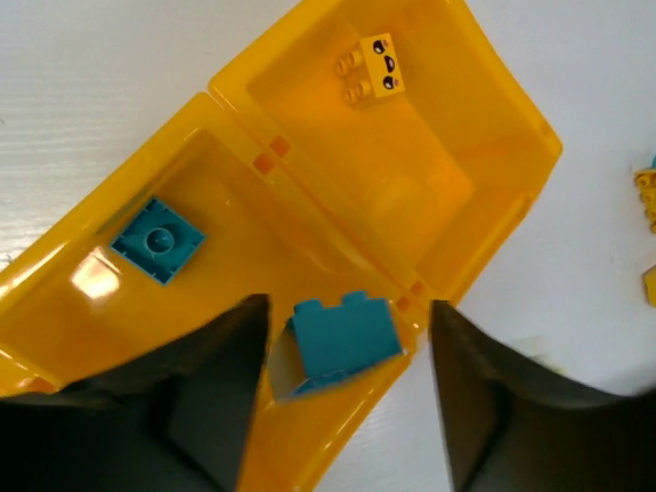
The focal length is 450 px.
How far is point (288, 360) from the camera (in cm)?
15.0
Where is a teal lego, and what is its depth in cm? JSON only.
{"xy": [158, 242], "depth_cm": 21.4}
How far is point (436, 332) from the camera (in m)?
0.13
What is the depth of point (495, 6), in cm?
31.0
